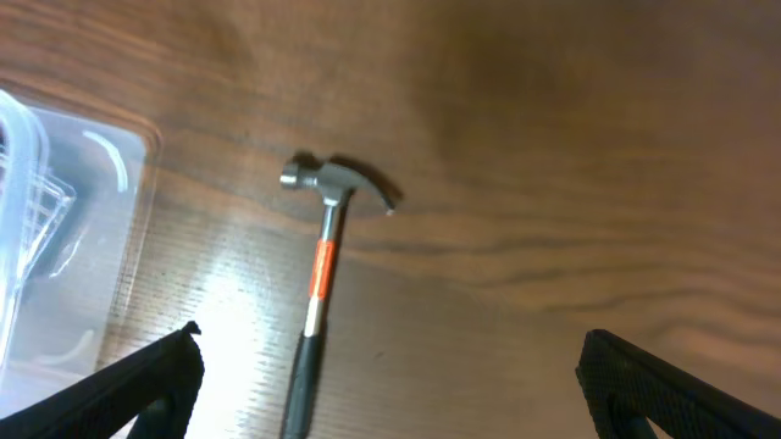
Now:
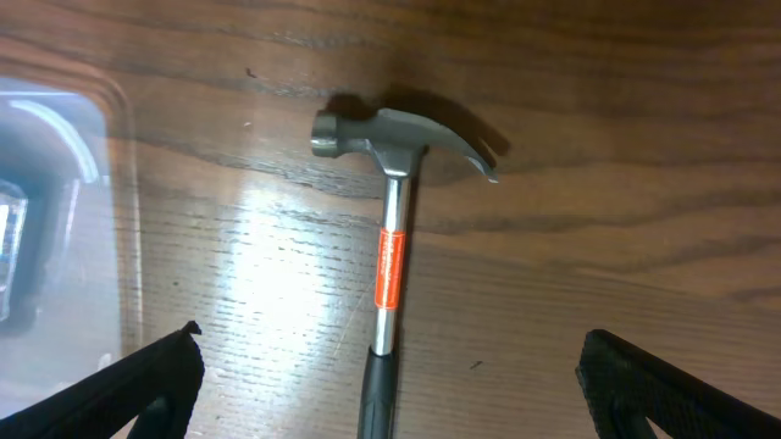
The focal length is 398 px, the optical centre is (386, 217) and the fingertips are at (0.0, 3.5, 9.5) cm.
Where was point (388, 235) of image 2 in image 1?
[323, 243]
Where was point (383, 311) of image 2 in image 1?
[314, 301]
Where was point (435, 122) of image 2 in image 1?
[359, 173]
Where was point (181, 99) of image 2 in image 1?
[198, 145]
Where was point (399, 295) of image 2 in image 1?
[327, 292]
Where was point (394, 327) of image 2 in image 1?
[321, 317]
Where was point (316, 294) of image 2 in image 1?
[266, 289]
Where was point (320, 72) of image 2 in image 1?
[291, 139]
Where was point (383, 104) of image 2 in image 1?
[328, 161]
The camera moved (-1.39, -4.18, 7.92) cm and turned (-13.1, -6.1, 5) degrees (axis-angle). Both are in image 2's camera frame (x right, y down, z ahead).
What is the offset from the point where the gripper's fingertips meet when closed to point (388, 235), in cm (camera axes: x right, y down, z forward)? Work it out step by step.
Match in image 1: (323, 243)
Lens distortion: small
With the camera's turn undone = (323, 243) rotated by (13.1, 6.1, -5) degrees = (364, 155)
Parallax in y = 155 - 235 = -80 px
Pixels from centre = 155 - 217 = -62 px
Depth = (focal length * move down - pixels from centre * move ahead) / parallax = (398 * (-4.18) - (-62) * 7.92) / (-80) = (-1663.64 - (-491.04)) / (-80) = -1172.6 / (-80) = 14.7 cm
Right of the camera = (x - centre x) * depth / focal length = (388 - 386) * 14.7 / 398 = 0.1 cm
Down from the camera = (y - centre y) * depth / focal length = (235 - 217) * 14.7 / 398 = 0.7 cm
Offset = (right, down, depth) - fingertips = (0.1, 0.7, 14.7) - (0.0, 3.5, 9.5) = (0.1, -2.8, 5.2) cm
If I closed now, would that point be between the fingertips? no
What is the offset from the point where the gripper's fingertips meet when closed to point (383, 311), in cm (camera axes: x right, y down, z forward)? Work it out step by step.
Match in image 1: (314, 301)
Lens distortion: small
With the camera's turn undone = (314, 301) rotated by (13.1, 6.1, -5) degrees = (362, 212)
Parallax in y = 212 - 311 = -99 px
Pixels from centre = 212 - 217 = -5 px
Depth = (focal length * move down - pixels from centre * move ahead) / parallax = (398 * (-4.18) - (-5) * 7.92) / (-99) = (-1663.64 - (-39.6)) / (-99) = -1624.04 / (-99) = 16.4 cm
Right of the camera = (x - centre x) * depth / focal length = (383 - 386) * 16.4 / 398 = -0.1 cm
Down from the camera = (y - centre y) * depth / focal length = (311 - 217) * 16.4 / 398 = 3.9 cm
Offset = (right, down, depth) - fingertips = (-0.1, 3.9, 16.4) - (0.0, 3.5, 9.5) = (-0.1, 0.4, 6.9) cm
If I closed now, would that point be between the fingertips? no
